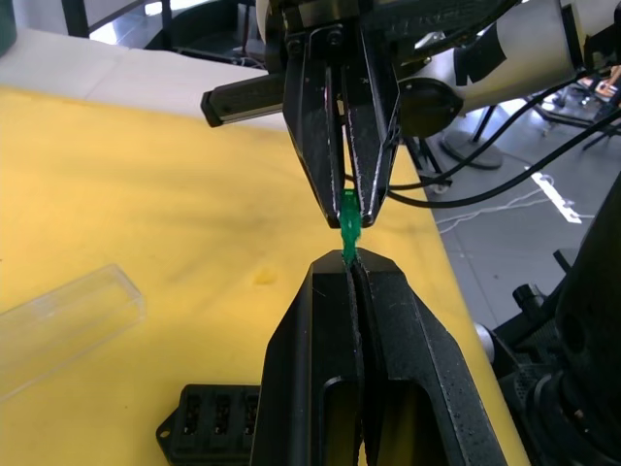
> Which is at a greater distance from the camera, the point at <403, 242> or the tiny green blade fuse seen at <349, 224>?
point at <403, 242>
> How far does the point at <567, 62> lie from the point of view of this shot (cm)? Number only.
25
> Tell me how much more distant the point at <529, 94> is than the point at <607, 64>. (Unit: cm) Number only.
4
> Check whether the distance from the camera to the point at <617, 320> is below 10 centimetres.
no
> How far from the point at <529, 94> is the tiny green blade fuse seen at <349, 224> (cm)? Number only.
26
